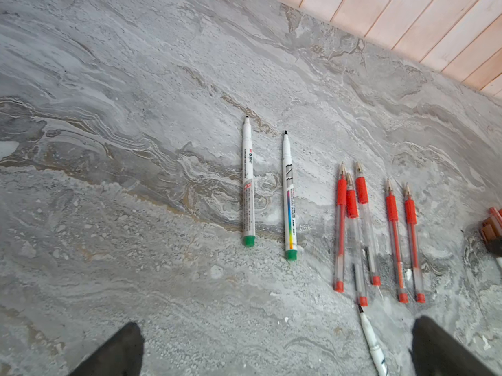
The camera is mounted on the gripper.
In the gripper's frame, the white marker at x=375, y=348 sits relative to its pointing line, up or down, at 154 mm down.
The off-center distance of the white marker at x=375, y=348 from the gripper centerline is 92 mm right.
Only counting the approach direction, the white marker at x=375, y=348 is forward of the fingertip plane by 95 mm.
